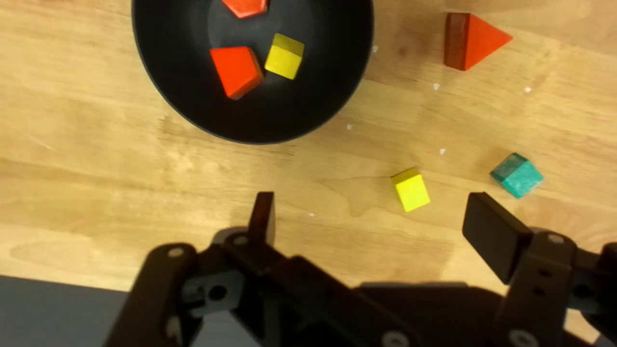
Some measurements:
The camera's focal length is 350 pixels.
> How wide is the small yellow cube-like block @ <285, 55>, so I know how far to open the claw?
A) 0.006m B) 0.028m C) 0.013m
B
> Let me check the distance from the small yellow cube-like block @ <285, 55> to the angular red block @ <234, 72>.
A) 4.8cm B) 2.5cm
A
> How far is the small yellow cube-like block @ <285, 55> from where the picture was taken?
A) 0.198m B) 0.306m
B
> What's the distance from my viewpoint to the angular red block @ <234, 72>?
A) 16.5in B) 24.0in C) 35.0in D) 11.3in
D
